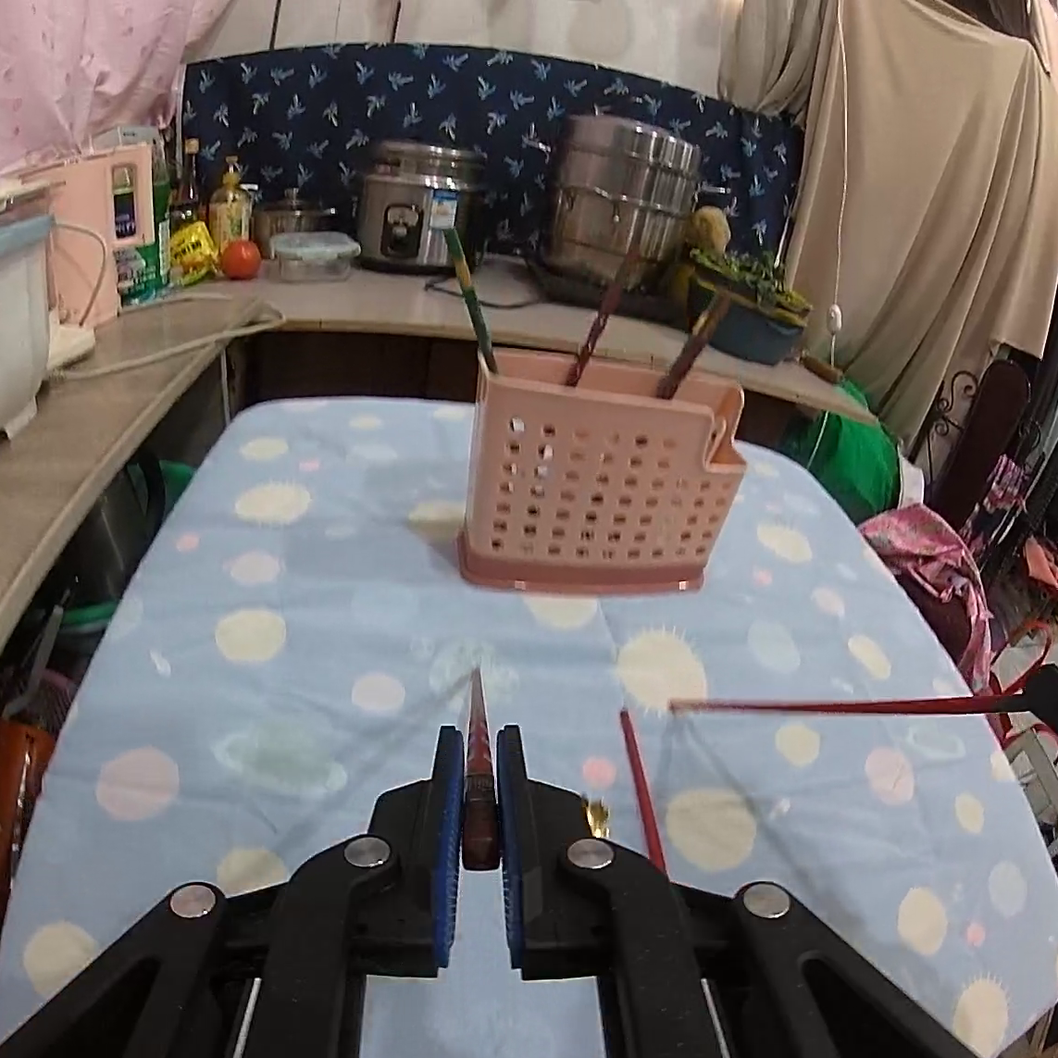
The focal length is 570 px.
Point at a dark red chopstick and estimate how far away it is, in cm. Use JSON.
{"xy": [628, 729], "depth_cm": 30.8}
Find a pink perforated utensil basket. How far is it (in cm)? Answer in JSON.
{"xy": [603, 487], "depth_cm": 33.6}
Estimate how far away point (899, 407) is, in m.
1.173
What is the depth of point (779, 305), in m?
0.772
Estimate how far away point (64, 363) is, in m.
0.443
